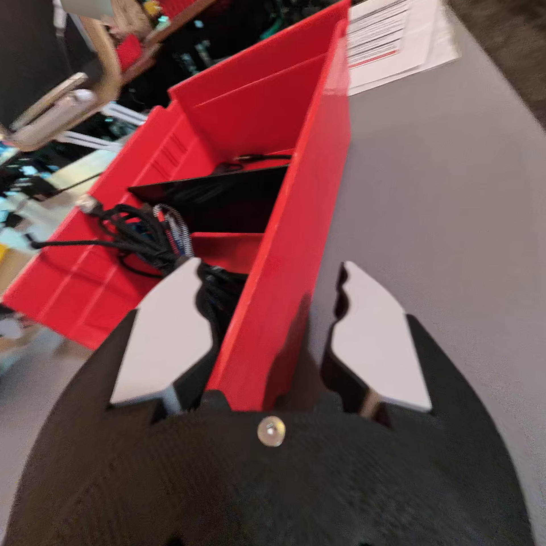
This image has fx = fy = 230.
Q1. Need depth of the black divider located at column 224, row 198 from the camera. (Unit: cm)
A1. Maybe 19.2 centimeters.

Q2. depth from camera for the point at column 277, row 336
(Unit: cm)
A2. About 12.4 centimeters.

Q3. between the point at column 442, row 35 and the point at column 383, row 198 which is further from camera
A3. the point at column 442, row 35

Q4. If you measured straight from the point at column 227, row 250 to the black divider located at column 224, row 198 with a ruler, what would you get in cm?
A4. About 6.3 centimeters apart.

